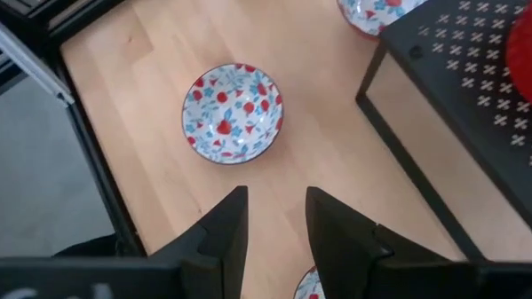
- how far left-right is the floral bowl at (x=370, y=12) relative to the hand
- right: 5.6 in
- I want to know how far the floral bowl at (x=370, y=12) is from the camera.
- 14.3 in
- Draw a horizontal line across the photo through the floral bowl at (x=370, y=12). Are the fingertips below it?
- yes
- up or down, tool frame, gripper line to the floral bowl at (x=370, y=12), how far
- up: 3.9 in
